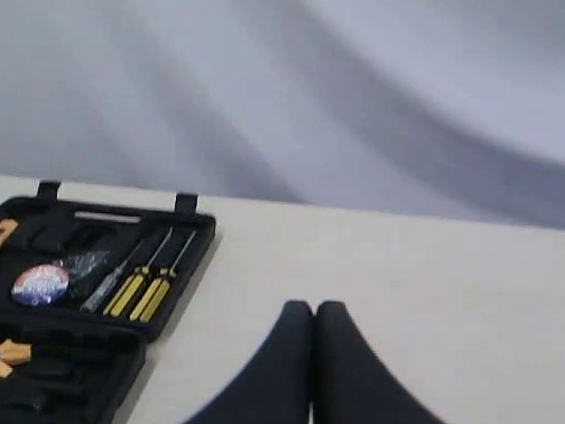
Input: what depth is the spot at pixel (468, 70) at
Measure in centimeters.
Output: 84.3
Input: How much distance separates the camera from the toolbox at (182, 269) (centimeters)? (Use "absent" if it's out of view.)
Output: 59.1
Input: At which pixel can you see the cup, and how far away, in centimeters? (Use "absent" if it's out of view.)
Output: absent
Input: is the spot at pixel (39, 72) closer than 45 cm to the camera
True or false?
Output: False.
